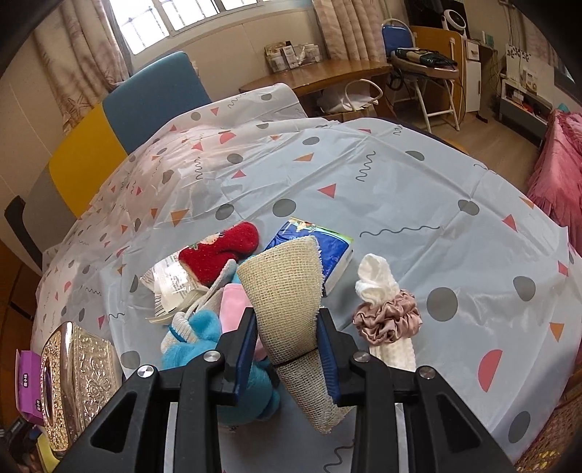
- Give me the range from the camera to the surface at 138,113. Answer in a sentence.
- The camera sees the surface at 138,113 at a depth of 57.8cm.
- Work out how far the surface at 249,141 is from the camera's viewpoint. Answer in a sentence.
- In camera coordinates, the surface at 249,141 has a depth of 42.6cm.
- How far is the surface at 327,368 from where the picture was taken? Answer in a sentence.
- The camera depth at the surface at 327,368 is 8.4cm.
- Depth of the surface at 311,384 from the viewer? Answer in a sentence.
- The camera sees the surface at 311,384 at a depth of 10.6cm.
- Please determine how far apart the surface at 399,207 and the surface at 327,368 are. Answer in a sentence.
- The direct distance between the surface at 399,207 and the surface at 327,368 works out to 21.3cm.
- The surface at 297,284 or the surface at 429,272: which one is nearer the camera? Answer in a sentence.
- Of the surface at 297,284 and the surface at 429,272, nearest the camera position is the surface at 297,284.
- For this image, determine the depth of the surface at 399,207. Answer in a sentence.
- The camera depth at the surface at 399,207 is 23.2cm.
